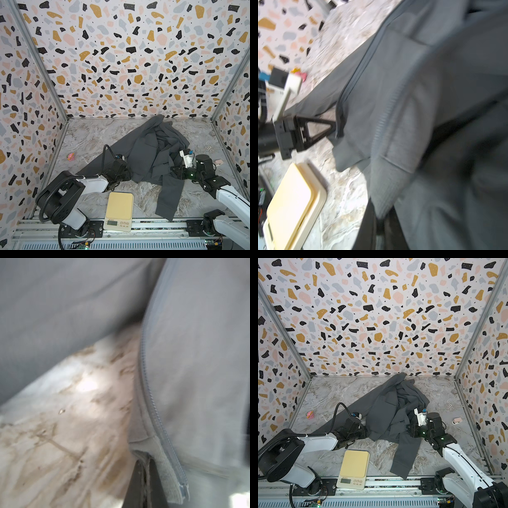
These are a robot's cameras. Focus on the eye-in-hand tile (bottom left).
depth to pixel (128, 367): 5.3 inches
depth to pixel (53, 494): 3.9 inches
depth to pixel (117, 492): 4.3 inches
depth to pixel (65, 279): 4.8 inches
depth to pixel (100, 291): 4.9 inches
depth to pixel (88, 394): 4.7 inches
